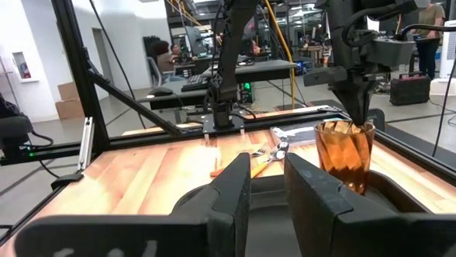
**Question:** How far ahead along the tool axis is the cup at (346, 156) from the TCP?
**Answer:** 22.9 cm.

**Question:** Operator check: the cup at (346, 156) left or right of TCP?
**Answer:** Right.

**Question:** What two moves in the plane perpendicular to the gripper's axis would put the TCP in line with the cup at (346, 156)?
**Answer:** 13.7 cm right; 12.8 cm down.

